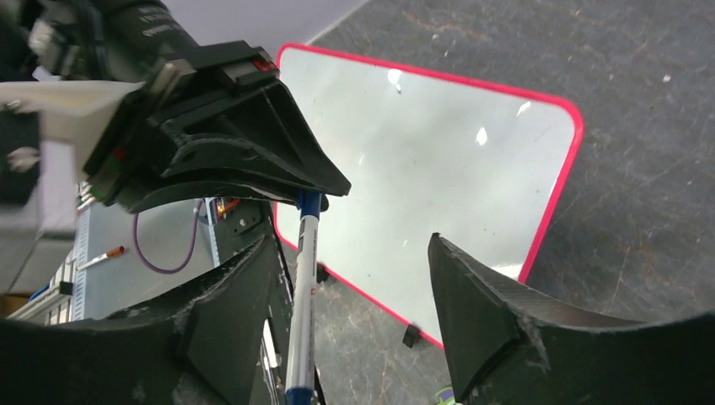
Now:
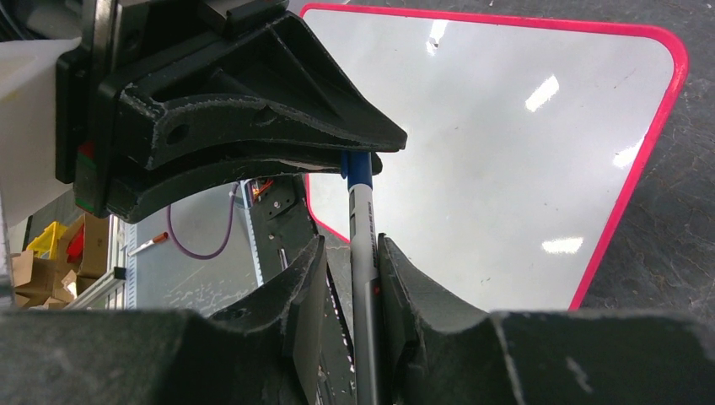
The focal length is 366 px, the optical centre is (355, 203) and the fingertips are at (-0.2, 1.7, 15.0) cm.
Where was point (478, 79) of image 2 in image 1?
[429, 124]
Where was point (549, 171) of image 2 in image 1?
[486, 203]
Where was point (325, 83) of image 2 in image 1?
[295, 136]
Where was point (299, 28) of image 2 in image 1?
[283, 92]
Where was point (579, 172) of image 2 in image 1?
[510, 205]
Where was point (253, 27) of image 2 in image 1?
[251, 89]
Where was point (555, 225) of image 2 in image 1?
[491, 248]
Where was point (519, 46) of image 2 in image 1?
[461, 100]
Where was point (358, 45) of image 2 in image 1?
[321, 80]
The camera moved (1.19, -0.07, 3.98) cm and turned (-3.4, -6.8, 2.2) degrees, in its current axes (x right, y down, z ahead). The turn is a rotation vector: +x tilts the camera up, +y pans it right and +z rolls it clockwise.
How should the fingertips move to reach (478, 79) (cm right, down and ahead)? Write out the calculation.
Match in image 1: (429, 124)
Lens distortion: small
With the camera's turn undone = (429, 124) rotated by (3.4, 6.8, -2.2) degrees = (473, 94)
Shift in y = 94 - 79 = 15 px
Pixels from centre = 94 - 203 = -109 px
Depth = (focal length * move down - pixels from centre * move ahead) / shift = (366 * (-0.07) - (-109) * 3.98) / 15 = (-25.62 - (-433.82)) / 15 = 408.2 / 15 = 27.2 cm
Right of the camera = (x - centre x) * depth / focal length = (478 - 355) * 27.2 / 366 = 9.1 cm
Down from the camera = (y - centre y) * depth / focal length = (79 - 203) * 27.2 / 366 = -9.2 cm
Offset = (right, down, depth) - fingertips = (9.1, -9.2, 27.2) - (-0.2, 1.7, 15.0) = (9.3, -10.9, 12.2) cm
Between the fingers? no
